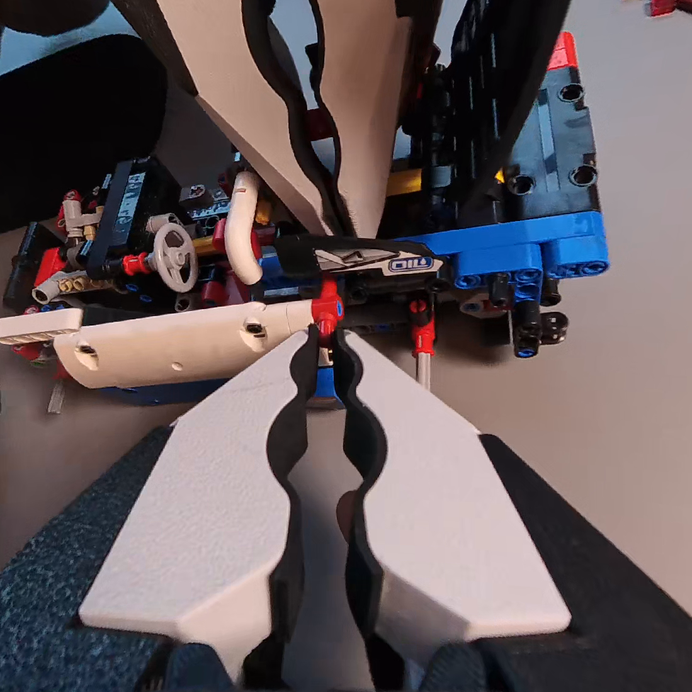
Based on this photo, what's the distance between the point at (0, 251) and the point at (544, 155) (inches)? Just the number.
11.5
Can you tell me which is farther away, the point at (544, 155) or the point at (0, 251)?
point at (0, 251)
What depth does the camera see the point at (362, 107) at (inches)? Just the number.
5.4
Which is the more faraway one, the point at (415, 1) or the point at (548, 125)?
point at (548, 125)
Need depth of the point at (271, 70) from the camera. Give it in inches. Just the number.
5.5
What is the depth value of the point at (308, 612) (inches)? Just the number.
6.2
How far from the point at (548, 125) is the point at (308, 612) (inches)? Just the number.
6.5
